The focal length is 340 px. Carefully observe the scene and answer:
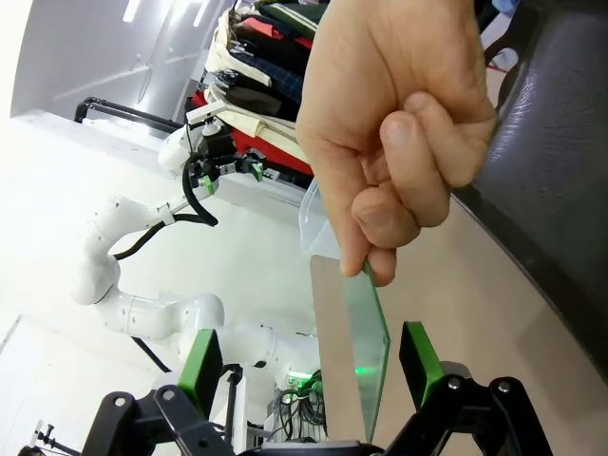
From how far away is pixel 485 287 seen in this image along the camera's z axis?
1.066ft

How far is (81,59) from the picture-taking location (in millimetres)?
1946

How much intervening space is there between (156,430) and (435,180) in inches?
5.59

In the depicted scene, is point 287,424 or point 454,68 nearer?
point 454,68

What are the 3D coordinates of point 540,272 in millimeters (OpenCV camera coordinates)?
(208, 32, 253)

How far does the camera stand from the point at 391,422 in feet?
1.23

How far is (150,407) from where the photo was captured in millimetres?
90

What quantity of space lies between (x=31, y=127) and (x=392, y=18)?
218.6 centimetres

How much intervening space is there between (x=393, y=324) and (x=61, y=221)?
215.5 cm

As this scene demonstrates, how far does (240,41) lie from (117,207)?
1174 millimetres

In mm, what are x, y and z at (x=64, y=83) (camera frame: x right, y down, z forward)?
(-1739, -1103, 1863)

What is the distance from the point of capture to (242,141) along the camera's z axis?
186.7 centimetres

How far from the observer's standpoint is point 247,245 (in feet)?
6.31

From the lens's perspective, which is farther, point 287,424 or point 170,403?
point 287,424

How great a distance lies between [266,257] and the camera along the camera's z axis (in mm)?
1966

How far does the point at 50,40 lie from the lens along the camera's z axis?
1.44 m

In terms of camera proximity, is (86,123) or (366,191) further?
(86,123)
